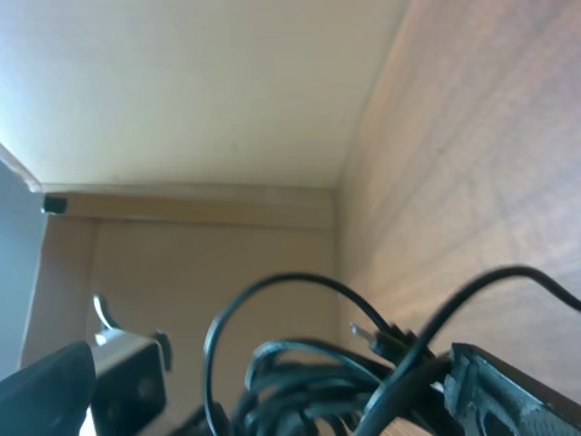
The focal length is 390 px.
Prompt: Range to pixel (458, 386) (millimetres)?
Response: 92 millimetres

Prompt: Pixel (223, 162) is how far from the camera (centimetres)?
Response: 89.1 centimetres

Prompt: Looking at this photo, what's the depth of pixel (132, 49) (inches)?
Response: 23.1 inches

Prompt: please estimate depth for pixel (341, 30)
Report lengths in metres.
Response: 0.560 metres

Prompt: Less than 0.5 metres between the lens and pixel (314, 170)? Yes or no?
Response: no

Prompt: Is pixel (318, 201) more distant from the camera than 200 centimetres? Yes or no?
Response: no

